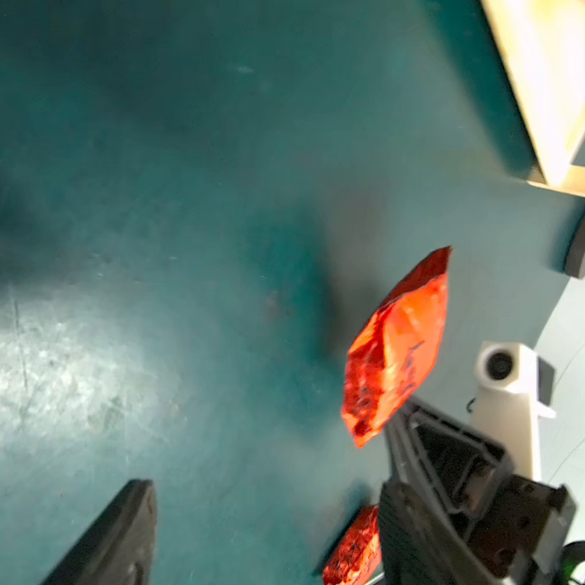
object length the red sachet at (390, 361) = 8.5 centimetres
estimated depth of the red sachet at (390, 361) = 18.3 centimetres
